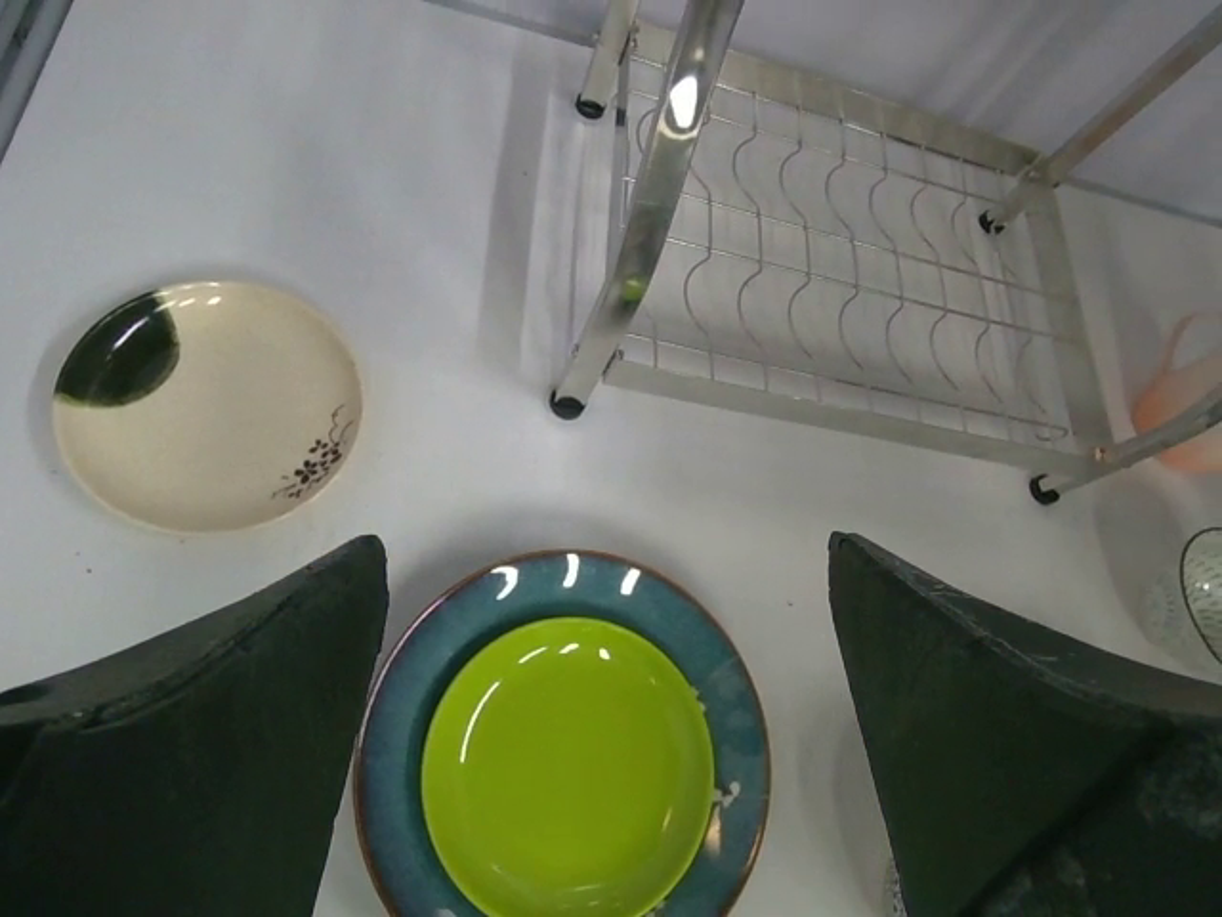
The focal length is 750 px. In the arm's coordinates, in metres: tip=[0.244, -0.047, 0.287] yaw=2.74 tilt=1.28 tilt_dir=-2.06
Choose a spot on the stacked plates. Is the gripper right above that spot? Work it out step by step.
Stacked plates: pixel (568, 765)
Where the gripper would land: (467, 684)
Offset right in the image: about 0.057 m
Offset up in the image: about -0.039 m
Image right, in the arm's axes = (cos(yaw), sin(yaw)) = (cos(2.74), sin(2.74)) = (-0.920, 0.391)
Image up, in the arm's axes = (-sin(yaw), cos(yaw)) = (-0.391, -0.920)
Move = offset right * image right + offset up * image up = 0.057 * (-0.920, 0.391) + (-0.039) * (-0.391, -0.920) = (-0.037, 0.058) m
Target = tip + move = (0.244, -0.047) + (-0.037, 0.058) = (0.207, 0.011) m
Length of the move = sqrt((-0.037)^2 + 0.058^2) = 0.069 m
Lined up (within 0.02 m)? 0.069 >= 0.02, so no
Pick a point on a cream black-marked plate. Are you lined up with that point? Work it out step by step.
Cream black-marked plate: pixel (205, 402)
Where the gripper would land: (467, 684)
Offset right in the image: about -0.153 m
Offset up in the image: about 0.149 m
Image right, in the arm's axes = (cos(yaw), sin(yaw)) = (cos(2.74), sin(2.74)) = (-0.920, 0.391)
Image up, in the arm's axes = (-sin(yaw), cos(yaw)) = (-0.391, -0.920)
Move = offset right * image right + offset up * image up = -0.153 * (-0.920, 0.391) + 0.149 * (-0.391, -0.920) = (0.083, -0.197) m
Target = tip + move = (0.244, -0.047) + (0.083, -0.197) = (0.327, -0.244) m
Length of the move = sqrt(0.083^2 + (-0.197)^2) = 0.214 m
Lined up (within 0.02 m)? 0.214 >= 0.02, so no
